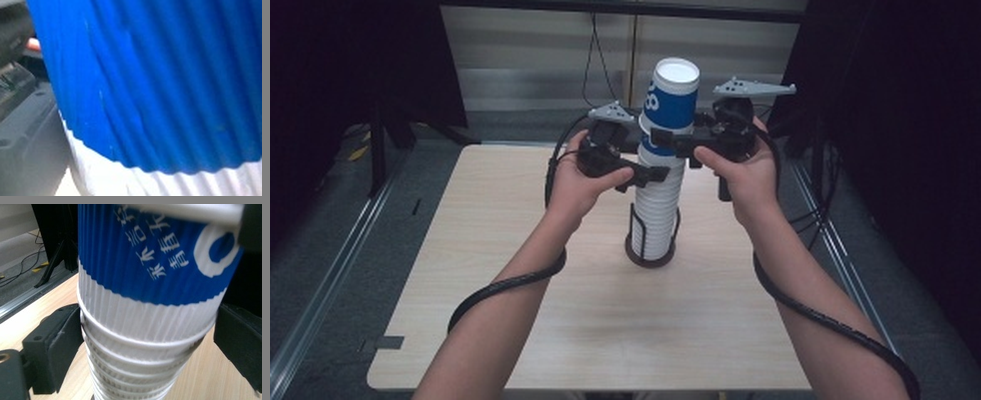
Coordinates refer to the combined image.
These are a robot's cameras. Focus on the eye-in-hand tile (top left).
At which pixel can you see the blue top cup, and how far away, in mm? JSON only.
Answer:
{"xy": [179, 38], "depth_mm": 50}

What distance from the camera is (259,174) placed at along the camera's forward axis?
0.063 metres

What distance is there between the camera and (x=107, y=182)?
0.225ft

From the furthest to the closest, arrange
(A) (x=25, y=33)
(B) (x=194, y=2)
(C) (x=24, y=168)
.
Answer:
1. (A) (x=25, y=33)
2. (C) (x=24, y=168)
3. (B) (x=194, y=2)

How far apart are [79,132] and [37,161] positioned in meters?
0.013

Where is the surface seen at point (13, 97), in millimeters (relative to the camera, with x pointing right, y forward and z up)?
(-54, 154, 1)

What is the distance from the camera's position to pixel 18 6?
13.3 centimetres

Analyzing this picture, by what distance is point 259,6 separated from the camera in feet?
0.155

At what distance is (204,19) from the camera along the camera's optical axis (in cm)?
4.8

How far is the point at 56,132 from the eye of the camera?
8.0 cm

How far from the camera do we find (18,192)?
69mm

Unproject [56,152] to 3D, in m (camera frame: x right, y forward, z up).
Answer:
(-0.018, 0.081, -0.013)

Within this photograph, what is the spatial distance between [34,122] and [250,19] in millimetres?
52

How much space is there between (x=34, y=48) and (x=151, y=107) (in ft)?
0.444

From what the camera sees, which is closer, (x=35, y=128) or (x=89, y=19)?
(x=89, y=19)

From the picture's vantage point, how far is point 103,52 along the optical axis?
5.3cm
